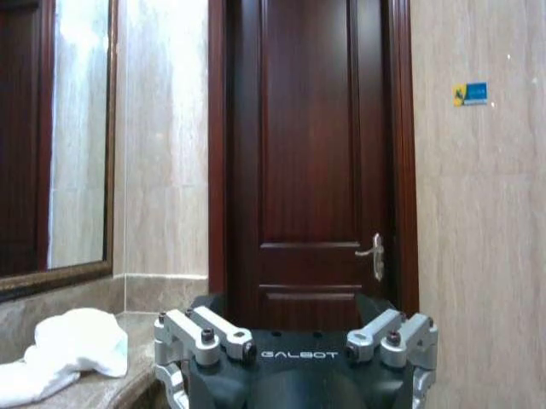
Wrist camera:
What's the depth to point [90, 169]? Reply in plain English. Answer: The camera sees point [90, 169] at a depth of 1.24 m.
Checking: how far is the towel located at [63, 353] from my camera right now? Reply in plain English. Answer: The towel located at [63, 353] appears at a camera distance of 0.68 m.
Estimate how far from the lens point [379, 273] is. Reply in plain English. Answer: Along the camera's viewing axis, point [379, 273] is 1.15 m out.
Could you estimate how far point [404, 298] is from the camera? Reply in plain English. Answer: The distance from the camera to point [404, 298] comes out to 1.04 m.
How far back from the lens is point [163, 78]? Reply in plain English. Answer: The distance between the lens and point [163, 78] is 1.22 m.
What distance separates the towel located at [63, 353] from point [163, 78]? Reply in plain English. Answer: The towel located at [63, 353] and point [163, 78] sit about 0.88 m from each other.
